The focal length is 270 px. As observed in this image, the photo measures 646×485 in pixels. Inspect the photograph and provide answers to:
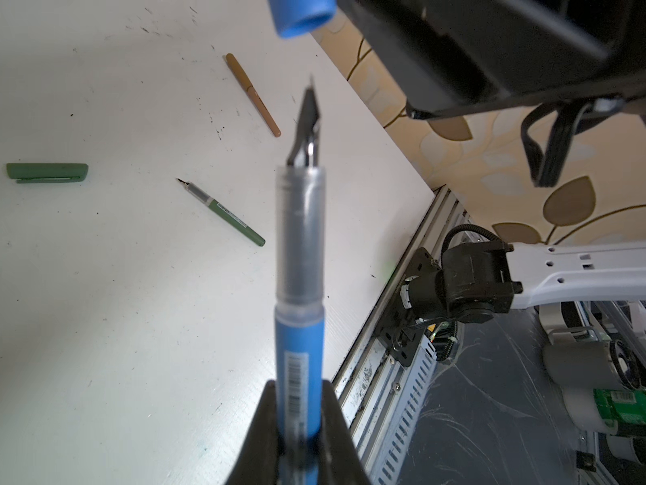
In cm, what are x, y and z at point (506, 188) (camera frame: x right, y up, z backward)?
(37.9, 10.5, -60.0)

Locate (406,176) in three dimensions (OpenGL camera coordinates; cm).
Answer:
(16.8, 12.6, -57.3)

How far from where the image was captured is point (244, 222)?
33.9 centimetres

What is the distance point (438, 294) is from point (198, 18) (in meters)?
0.528

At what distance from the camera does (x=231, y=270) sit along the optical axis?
310 mm

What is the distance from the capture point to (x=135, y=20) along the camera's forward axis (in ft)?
1.126

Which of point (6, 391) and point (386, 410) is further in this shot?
point (386, 410)

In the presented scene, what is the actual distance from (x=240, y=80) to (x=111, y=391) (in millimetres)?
403

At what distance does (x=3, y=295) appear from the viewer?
198 millimetres

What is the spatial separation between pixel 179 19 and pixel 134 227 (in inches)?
12.62

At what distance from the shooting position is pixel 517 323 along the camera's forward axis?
0.611m

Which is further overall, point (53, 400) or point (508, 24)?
point (53, 400)

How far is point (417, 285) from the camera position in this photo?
0.418 meters

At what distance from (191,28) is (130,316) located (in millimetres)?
398

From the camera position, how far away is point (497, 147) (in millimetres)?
568

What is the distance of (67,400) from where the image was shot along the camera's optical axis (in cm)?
20.1

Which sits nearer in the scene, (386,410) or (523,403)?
(386,410)

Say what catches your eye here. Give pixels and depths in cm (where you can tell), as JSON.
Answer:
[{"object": "orange-brown pen", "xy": [252, 94], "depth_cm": 40.5}, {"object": "blue pen cap", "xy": [300, 18]}, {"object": "green pen cap", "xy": [47, 173], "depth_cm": 23.1}]
